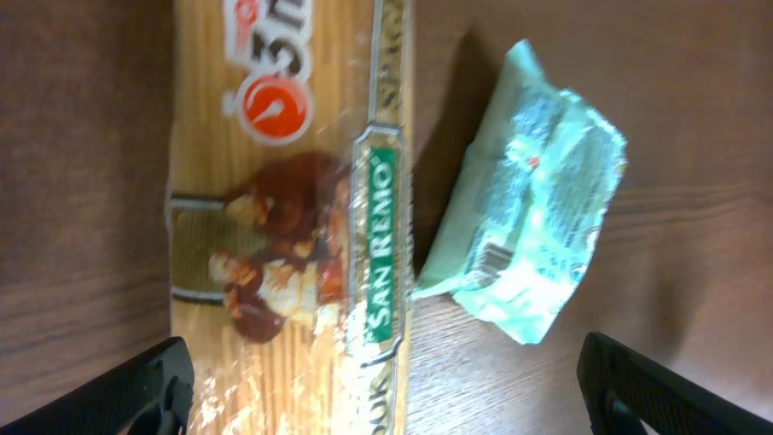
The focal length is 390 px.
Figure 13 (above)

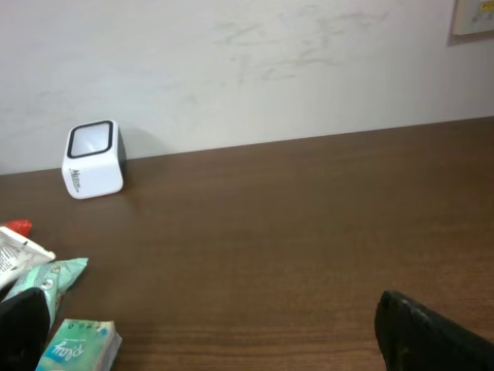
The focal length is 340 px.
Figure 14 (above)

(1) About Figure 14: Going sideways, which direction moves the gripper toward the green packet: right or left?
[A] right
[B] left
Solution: [B] left
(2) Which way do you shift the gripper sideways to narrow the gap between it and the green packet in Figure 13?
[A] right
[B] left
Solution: [A] right
